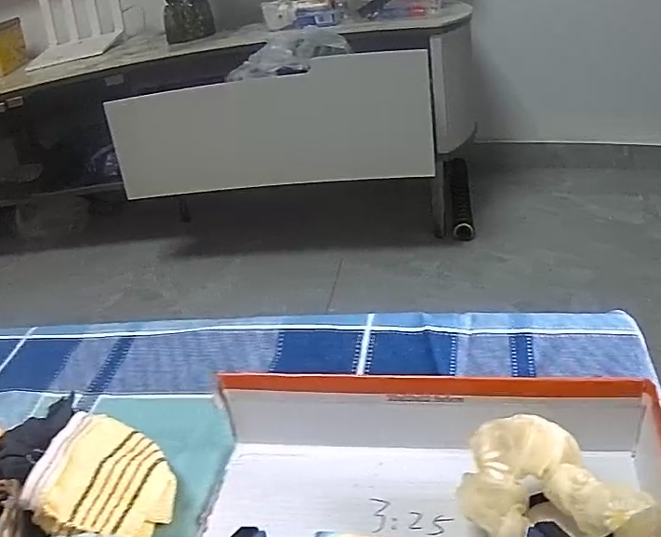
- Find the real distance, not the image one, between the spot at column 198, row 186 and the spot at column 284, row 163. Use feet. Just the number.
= 0.6
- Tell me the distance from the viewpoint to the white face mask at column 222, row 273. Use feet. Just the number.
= can't see any white face mask
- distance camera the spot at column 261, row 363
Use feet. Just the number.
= 1.5
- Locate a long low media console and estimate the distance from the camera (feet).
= column 278, row 113, 4.0ft
